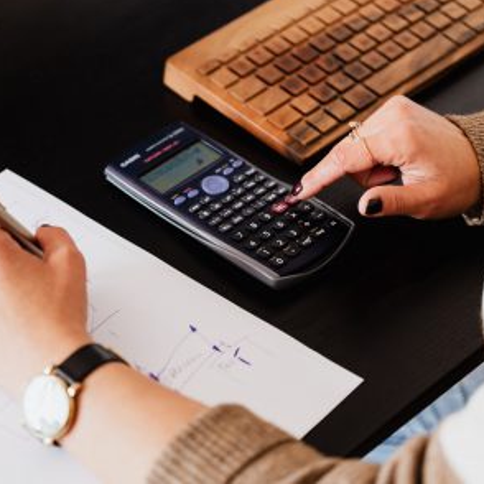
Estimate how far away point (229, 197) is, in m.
0.711
